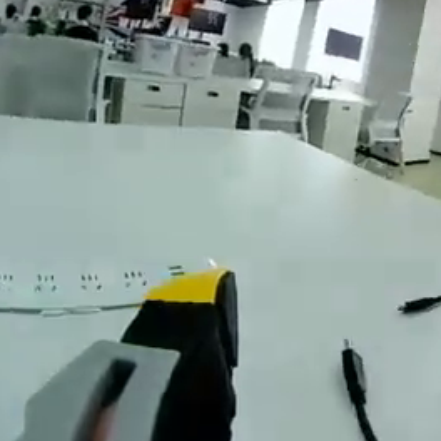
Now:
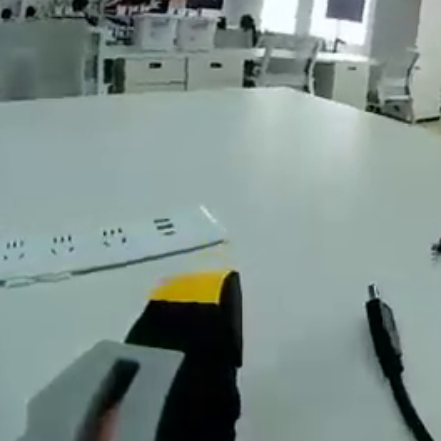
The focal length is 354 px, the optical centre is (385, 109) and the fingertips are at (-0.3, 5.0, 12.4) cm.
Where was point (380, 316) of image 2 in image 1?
[352, 365]
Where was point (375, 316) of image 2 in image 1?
[348, 364]
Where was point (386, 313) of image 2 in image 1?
[358, 362]
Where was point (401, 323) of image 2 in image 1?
[369, 373]
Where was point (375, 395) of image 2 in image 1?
[343, 431]
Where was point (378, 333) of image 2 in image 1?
[348, 380]
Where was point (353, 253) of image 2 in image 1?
[331, 308]
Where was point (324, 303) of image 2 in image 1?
[304, 350]
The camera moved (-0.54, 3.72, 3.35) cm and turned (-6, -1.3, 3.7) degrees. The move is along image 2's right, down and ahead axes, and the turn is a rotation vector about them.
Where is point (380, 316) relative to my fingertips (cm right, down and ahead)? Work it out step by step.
Match in image 1: (352, 365)
Lens distortion: too large to triangulate
Depth: about 18.3 cm
Right of the camera: about -0.3 cm
Down from the camera: about 12.3 cm
Offset = (right, down, depth) - fingertips = (-0.3, 12.3, 18.3) - (-0.3, 5.0, 12.4) = (0.0, 7.3, 5.9) cm
Between the fingers? no
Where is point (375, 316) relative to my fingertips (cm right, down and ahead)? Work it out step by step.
Match in image 1: (348, 364)
Lens distortion: too large to triangulate
Depth: about 18.5 cm
Right of the camera: about -0.6 cm
Down from the camera: about 12.4 cm
Offset = (right, down, depth) - fingertips = (-0.6, 12.4, 18.5) - (-0.3, 5.0, 12.4) = (-0.3, 7.4, 6.1) cm
Between the fingers? no
